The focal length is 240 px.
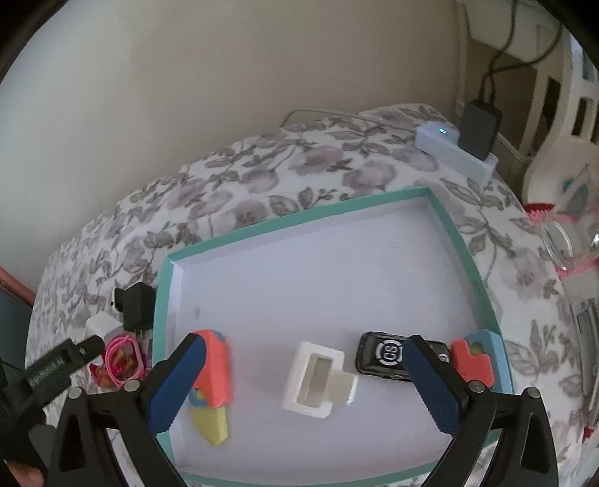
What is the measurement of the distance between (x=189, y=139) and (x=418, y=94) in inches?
18.68

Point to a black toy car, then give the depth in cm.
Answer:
[383,354], 13.8 cm

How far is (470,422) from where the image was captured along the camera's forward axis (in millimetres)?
41

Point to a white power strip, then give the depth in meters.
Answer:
[451, 148], 0.240 meters

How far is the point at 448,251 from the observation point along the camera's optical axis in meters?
0.192

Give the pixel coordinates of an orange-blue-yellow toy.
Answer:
(213, 379)

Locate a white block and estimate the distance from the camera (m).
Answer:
(317, 379), 0.141 m

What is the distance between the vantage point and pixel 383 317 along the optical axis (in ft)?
0.588

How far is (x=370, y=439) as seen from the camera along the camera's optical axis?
0.126 meters

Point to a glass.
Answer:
(567, 233)

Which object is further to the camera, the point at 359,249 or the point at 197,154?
the point at 197,154

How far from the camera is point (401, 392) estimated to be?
14.2cm

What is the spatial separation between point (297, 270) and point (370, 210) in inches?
3.69

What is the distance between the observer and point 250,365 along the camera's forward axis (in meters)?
0.182

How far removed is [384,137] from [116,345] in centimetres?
45.2

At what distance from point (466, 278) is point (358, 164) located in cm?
19.3

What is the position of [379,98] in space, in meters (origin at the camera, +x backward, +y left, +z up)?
(-0.385, -0.155, 0.290)

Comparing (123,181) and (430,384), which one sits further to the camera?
(123,181)

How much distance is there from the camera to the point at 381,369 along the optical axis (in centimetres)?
13.6

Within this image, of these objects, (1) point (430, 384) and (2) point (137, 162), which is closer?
(1) point (430, 384)

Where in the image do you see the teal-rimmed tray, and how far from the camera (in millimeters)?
(298,222), 232 millimeters

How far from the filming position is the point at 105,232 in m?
0.395

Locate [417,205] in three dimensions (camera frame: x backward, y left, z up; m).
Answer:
(-0.223, -0.122, 0.041)
